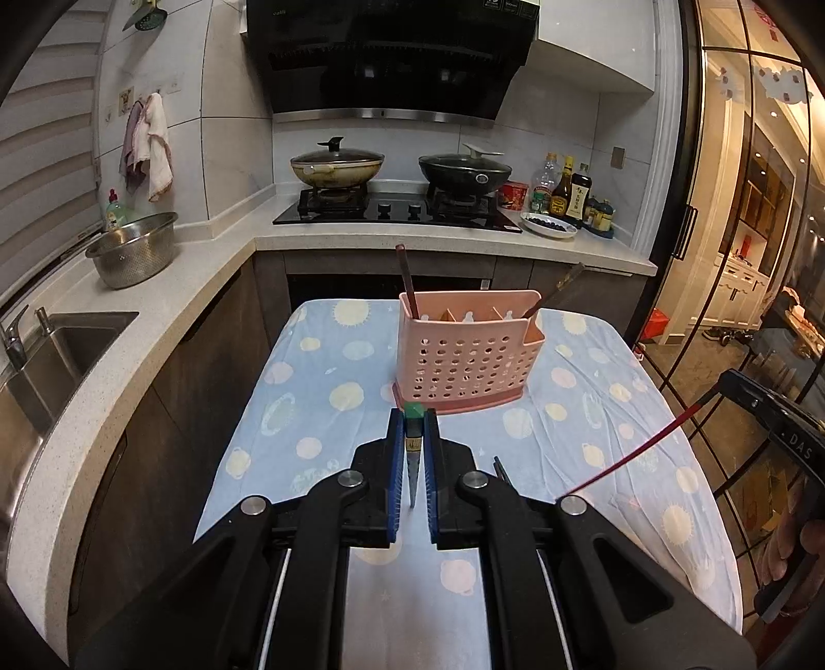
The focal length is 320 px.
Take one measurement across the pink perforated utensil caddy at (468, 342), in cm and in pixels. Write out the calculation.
Real size ~ 15.8 cm
Endpoints: (468, 291), (469, 411)
Apparent size = sqrt((469 - 468)**2 + (411 - 291)**2) = 120 px
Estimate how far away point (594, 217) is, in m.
1.071
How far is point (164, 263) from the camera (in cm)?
57.5
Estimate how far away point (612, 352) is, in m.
0.549
